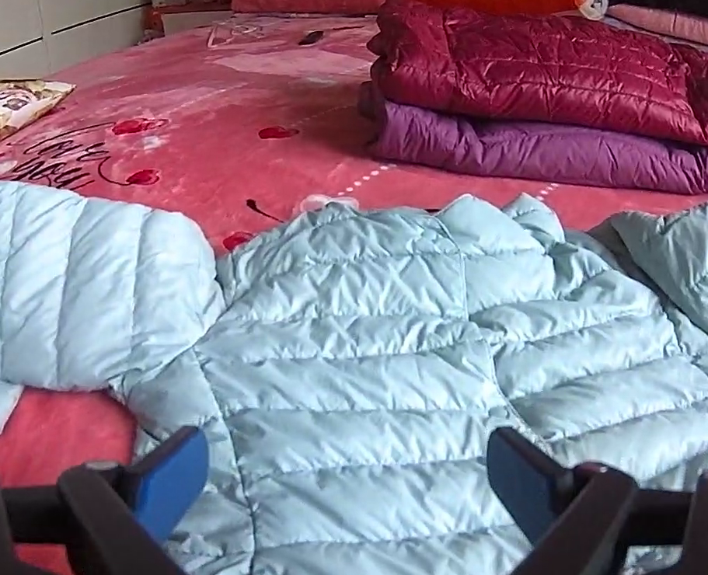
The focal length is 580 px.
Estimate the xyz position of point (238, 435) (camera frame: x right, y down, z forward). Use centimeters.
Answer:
(-6.1, 7.8, 29.5)

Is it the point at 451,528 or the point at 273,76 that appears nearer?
the point at 451,528

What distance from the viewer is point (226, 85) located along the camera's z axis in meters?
1.01

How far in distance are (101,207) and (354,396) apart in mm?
238

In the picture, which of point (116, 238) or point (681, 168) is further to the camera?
point (681, 168)

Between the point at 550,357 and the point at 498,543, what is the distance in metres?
0.13

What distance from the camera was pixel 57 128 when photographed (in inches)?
35.00

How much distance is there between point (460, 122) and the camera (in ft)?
2.07

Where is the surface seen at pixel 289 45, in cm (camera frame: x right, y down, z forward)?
(-15.3, -57.7, 129.3)

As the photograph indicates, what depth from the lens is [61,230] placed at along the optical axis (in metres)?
0.38

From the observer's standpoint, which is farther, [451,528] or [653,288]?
[653,288]

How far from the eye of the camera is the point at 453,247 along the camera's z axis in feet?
1.37

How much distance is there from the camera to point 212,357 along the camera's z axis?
13.82 inches

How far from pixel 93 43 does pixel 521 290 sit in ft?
8.66

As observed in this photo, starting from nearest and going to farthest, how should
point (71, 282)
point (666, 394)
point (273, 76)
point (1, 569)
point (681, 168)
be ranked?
1. point (1, 569)
2. point (666, 394)
3. point (71, 282)
4. point (681, 168)
5. point (273, 76)

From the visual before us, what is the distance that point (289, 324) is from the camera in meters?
0.38

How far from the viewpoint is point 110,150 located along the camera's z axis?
75.5 centimetres

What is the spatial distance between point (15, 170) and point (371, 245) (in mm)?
611

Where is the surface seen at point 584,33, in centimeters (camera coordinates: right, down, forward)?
(31.6, -35.1, 69.7)

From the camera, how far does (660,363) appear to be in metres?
0.34

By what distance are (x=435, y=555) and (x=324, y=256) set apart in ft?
0.77

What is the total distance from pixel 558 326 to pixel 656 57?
51.1cm

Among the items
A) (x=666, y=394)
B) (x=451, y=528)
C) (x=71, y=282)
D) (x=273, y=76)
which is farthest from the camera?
(x=273, y=76)
